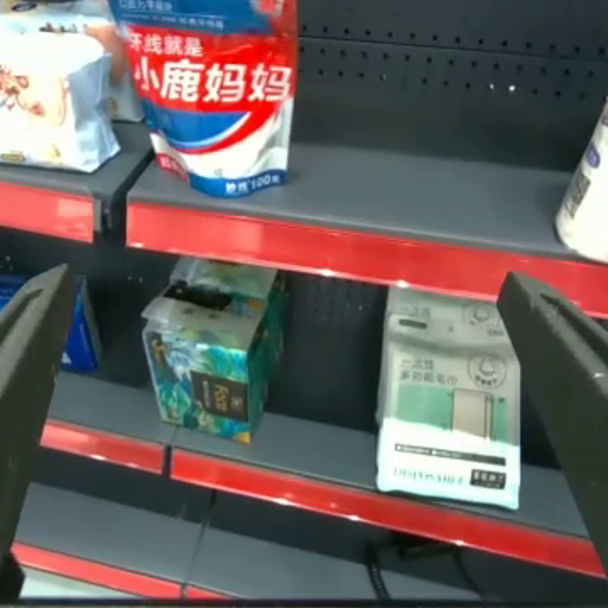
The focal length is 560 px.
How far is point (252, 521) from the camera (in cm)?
101.2
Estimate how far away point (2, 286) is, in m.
0.77
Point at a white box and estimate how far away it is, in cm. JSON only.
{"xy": [450, 414], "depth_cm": 70.3}
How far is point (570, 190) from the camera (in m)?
0.44
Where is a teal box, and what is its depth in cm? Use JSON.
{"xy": [208, 345], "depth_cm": 63.4}
